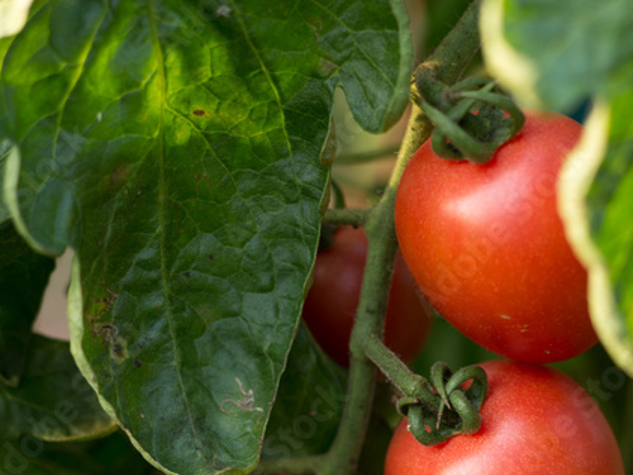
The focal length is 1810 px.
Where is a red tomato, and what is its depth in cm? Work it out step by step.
Pixel: (498, 244)
Edge pixels: (471, 163), (537, 358)
Size in pixels = √((537 - 471)² + (358 - 163)²) = 206 px
Physical size ≈ 3.7 cm
Depth = focal length × physical size / size in pixels = 1810 × 3.7 / 206 = 32.5 cm
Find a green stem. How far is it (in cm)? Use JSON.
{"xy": [351, 433], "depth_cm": 36.7}
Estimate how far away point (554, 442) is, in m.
0.344
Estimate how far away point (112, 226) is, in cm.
32.0
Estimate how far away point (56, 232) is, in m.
0.306
